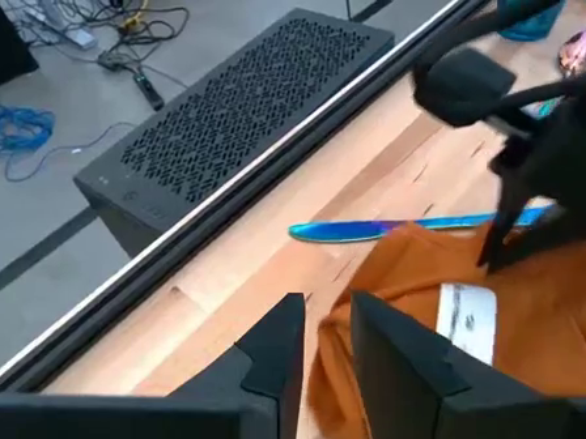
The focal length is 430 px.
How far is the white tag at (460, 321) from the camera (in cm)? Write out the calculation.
Real span ~ 3.6 cm
Edge pixels: (437, 319), (495, 326)
Span in pixels = sqrt((495 - 437)**2 + (326 - 319)**2) = 58 px
Distance = focal length * real span / span in pixels = 430 * 3.6 / 58 = 26.7 cm
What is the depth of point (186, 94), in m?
0.765
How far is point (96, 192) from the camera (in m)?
0.640
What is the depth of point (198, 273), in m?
0.355
